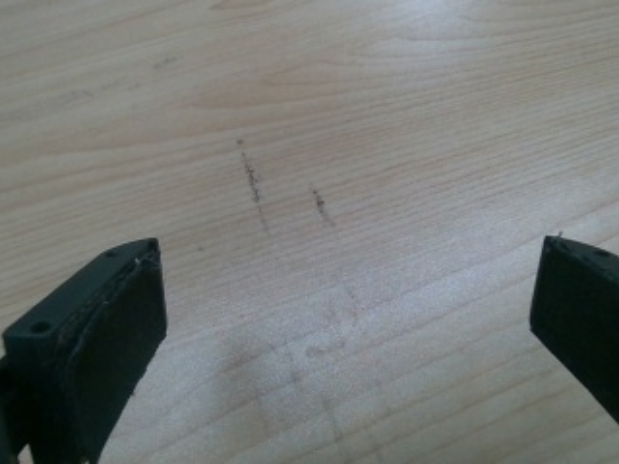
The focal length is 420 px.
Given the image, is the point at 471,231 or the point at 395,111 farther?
the point at 395,111

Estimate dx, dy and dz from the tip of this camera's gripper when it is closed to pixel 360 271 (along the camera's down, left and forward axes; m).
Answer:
(0.006, -0.010, 0.027)

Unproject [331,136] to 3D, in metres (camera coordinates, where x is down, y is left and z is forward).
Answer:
(-0.037, -0.009, 0.164)

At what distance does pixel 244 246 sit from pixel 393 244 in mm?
51

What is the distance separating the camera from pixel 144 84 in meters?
0.182

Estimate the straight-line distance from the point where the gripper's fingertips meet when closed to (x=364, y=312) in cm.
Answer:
3.0

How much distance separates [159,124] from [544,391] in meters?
0.166

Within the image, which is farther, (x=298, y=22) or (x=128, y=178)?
(x=298, y=22)

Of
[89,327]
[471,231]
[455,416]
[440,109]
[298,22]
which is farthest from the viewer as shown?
[298,22]

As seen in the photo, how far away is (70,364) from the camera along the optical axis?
0.198 feet

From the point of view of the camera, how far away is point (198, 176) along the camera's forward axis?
160 mm

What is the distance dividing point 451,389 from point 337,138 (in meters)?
0.097

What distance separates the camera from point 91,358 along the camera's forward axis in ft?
0.216

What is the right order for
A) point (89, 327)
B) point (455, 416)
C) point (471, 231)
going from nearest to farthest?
point (89, 327) → point (455, 416) → point (471, 231)

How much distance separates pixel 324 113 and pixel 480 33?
80 millimetres

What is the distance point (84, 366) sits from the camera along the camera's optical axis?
0.064 meters

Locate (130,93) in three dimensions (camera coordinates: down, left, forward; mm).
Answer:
(-60, 77, 180)

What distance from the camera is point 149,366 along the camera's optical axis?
131mm

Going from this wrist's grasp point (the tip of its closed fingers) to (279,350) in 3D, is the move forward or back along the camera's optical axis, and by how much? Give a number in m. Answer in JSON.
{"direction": "forward", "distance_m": 0.018}

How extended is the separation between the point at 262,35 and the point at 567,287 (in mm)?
163

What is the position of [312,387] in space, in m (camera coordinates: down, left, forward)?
(0.047, -0.001, 0.126)

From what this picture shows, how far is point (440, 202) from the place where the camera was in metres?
0.150

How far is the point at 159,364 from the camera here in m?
0.131

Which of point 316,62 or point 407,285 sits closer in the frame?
point 407,285

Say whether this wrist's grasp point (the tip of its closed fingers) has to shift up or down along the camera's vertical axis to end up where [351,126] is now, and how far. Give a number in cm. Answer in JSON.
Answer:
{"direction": "up", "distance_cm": 4.9}

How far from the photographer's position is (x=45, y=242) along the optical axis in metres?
0.152
